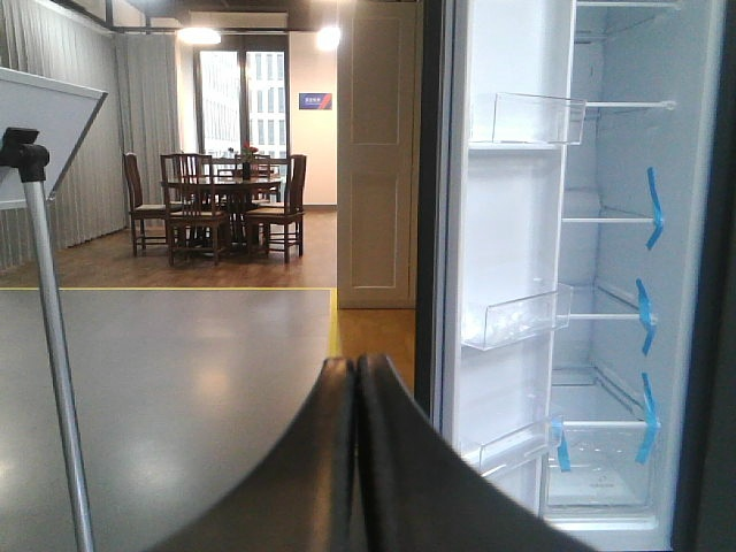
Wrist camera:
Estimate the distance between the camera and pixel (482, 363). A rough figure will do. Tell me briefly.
Close to 47 inches.
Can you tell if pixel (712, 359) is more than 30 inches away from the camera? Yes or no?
Yes
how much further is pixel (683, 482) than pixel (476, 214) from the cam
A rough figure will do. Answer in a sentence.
It's 14 inches deeper.
